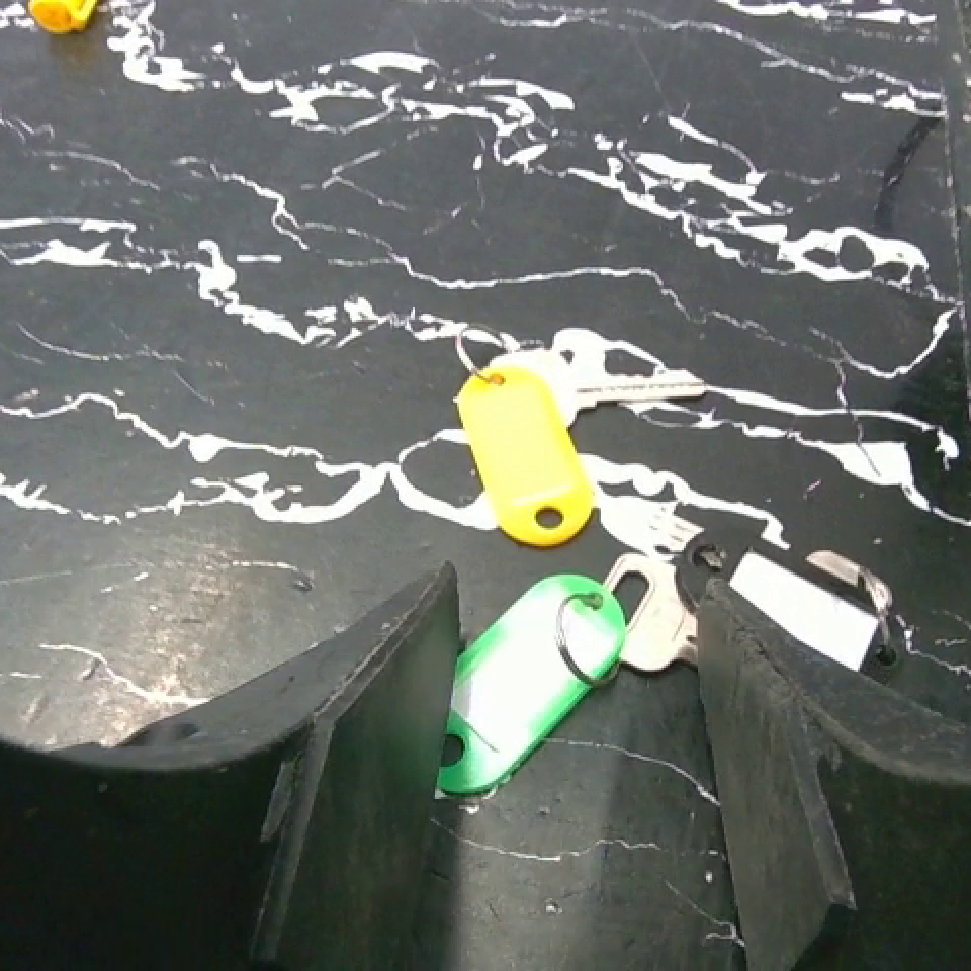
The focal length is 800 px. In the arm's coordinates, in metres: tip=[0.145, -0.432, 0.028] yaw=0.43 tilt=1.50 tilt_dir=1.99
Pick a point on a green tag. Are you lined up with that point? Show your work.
Green tag: at (514, 682)
Going straight down, the gripper lands at: (565, 608)
Offset right in the picture: about -0.009 m
Offset up in the picture: about -0.015 m
Picture right, in the arm's axes = (cos(yaw), sin(yaw)) = (cos(0.43), sin(0.43)) = (0.909, 0.417)
Picture up, in the arm's axes = (-sin(yaw), cos(yaw)) = (-0.417, 0.909)
Move = offset right * picture right + offset up * picture up = -0.009 * (0.909, 0.417) + (-0.015) * (-0.417, 0.909) = (-0.002, -0.017) m
Target = tip + move = (0.145, -0.432) + (-0.002, -0.017) = (0.143, -0.449) m
Length of the move = sqrt((-0.002)^2 + (-0.017)^2) = 0.017 m
Lined up (within 0.02 m)? 0.017 < 0.02, so yes
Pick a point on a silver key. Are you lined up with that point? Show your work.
Silver key: at (662, 626)
Going straight down, the gripper lands at: (565, 608)
Offset right in the picture: about 0.021 m
Offset up in the picture: about -0.001 m
Picture right, in the arm's axes = (cos(yaw), sin(yaw)) = (cos(0.43), sin(0.43)) = (0.909, 0.417)
Picture up, in the arm's axes = (-sin(yaw), cos(yaw)) = (-0.417, 0.909)
Move = offset right * picture right + offset up * picture up = 0.021 * (0.909, 0.417) + (-0.001) * (-0.417, 0.909) = (0.020, 0.008) m
Target = tip + move = (0.145, -0.432) + (0.020, 0.008) = (0.165, -0.424) m
Length of the move = sqrt(0.020^2 + 0.008^2) = 0.022 m
Lined up (within 0.02 m)? 0.022 >= 0.02, so no
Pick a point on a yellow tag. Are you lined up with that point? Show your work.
Yellow tag: at (522, 450)
Going straight down, the gripper lands at: (565, 608)
Offset right in the picture: about -0.009 m
Offset up in the picture: about 0.040 m
Picture right, in the arm's axes = (cos(yaw), sin(yaw)) = (cos(0.43), sin(0.43)) = (0.909, 0.417)
Picture up, in the arm's axes = (-sin(yaw), cos(yaw)) = (-0.417, 0.909)
Move = offset right * picture right + offset up * picture up = -0.009 * (0.909, 0.417) + 0.040 * (-0.417, 0.909) = (-0.025, 0.033) m
Target = tip + move = (0.145, -0.432) + (-0.025, 0.033) = (0.120, -0.399) m
Length of the move = sqrt((-0.025)^2 + 0.033^2) = 0.041 m
Lined up (within 0.02 m)? 0.041 >= 0.02, so no
